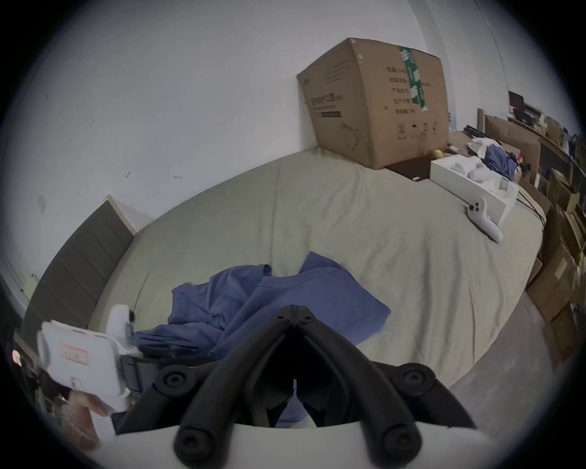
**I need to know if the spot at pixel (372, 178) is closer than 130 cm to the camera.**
Yes

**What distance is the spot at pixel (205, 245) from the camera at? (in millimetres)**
498 mm

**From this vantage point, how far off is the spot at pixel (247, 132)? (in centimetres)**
89.3 cm

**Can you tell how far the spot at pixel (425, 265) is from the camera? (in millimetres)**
251 mm

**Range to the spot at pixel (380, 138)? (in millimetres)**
510 mm

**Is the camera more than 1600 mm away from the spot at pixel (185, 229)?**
No

